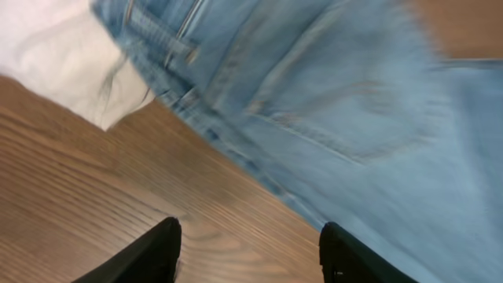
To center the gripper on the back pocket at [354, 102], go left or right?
right
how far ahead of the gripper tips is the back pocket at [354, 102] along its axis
18.5 cm
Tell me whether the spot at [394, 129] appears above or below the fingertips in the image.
above
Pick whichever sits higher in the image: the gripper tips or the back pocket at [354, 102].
the back pocket at [354, 102]
